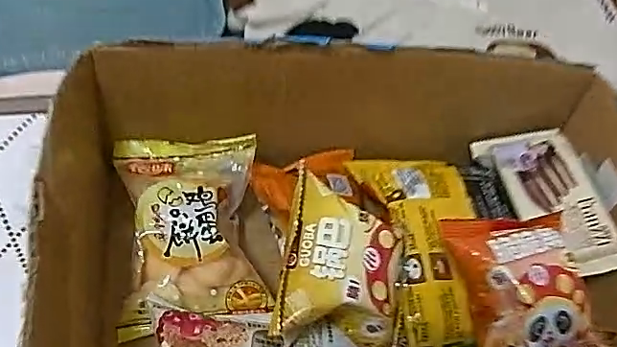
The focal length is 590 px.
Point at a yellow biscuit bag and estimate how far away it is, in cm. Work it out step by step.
Location: (338, 257)
Edges: (285, 254), (391, 273)
Apparent size = sqrt((391 - 285)**2 + (273 - 254)**2) = 108 px
Actual size ~ 5.4 cm
Depth = focal length * actual size / apparent size = 590 * 5.4 / 108 = 29.5 cm
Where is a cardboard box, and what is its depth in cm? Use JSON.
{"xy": [407, 102], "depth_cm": 35.2}
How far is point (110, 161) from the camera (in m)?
0.365
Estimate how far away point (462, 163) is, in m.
0.399
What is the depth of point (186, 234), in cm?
31.2
